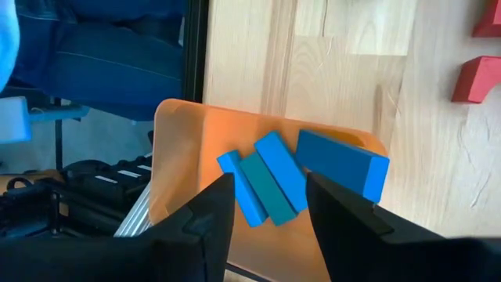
Lining up with the red block at (479, 78) — what's the left/right and up/down move for the gripper? A rough figure will do. Tell me briefly. -> Correction is 14 cm to the right and 4 cm up.
up or down in the cam view to aim at the slim green bar at (279, 208)
Tell me briefly. -> Shift down, then it points at the slim green bar at (279, 208).
Should the end effector go left or right so it's aligned with the slim green bar at (279, 208)? Tell me briefly. -> right
Give the distance from the end effector fingertips to the orange tray at (200, 130). A rough figure will do. Tell me briefly. -> Something like 19 cm.
Range to the red block at (479, 78)? A rough figure will do. Tell me briefly. -> About 16 cm.
Moving forward 4.9 cm along where it's aimed, does the hand stay short of the slim green bar at (279, 208)? (Y/N) -> Y
